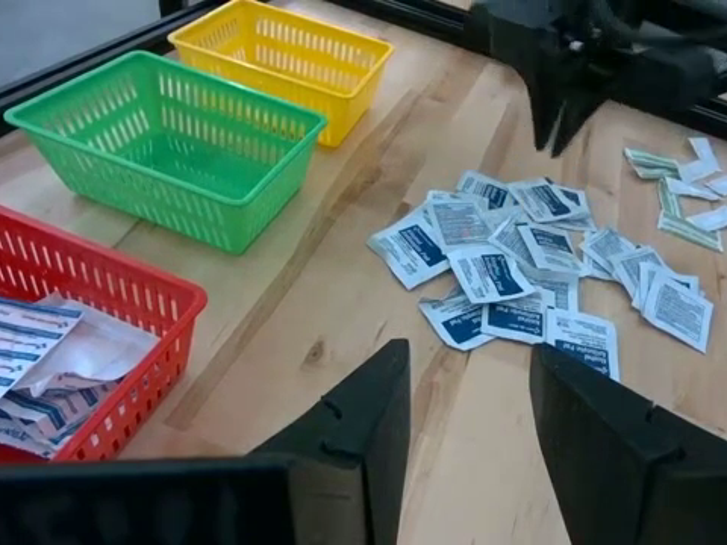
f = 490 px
<question>Does the part of the red basket at column 14, row 258 lie within pixel columns 0 to width / 2?</question>
<answer>Yes</answer>
<question>Cutting the print down the middle and keeping only the left piece, would you still have most of the striped white-and-blue packet at column 0, row 332?</question>
<answer>Yes</answer>
<question>A card covers exactly one half of the image, right or left. Which half must it be if the part of the red basket at column 14, row 258 is showing?</question>
<answer>Right</answer>
